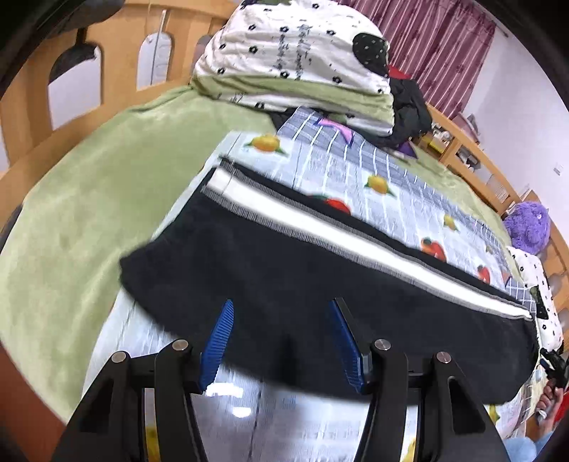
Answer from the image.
how much further is pixel (158,156) than the green blanket located at (106,185) from the cam
[A] 7 cm [B] 11 cm
Answer:
A
Pixel (358,347) vs the patterned sheet located at (398,177), which is nearer the lens?
[A] pixel (358,347) [B] the patterned sheet located at (398,177)
Answer:
A
Work out how far the patterned sheet located at (398,177) is from the green blanket located at (106,185).
[A] 130 cm [B] 64 cm [C] 31 cm [D] 266 cm
Answer:
B
How far away does pixel (186,158) sit from the point where this was shot?
[A] 15 cm [B] 31 cm
Answer:
B
As seen in the photo, which lies farther from the camera: the folded quilt located at (294,60) or pixel (415,99)?
[A] the folded quilt located at (294,60) [B] pixel (415,99)
Answer:
B
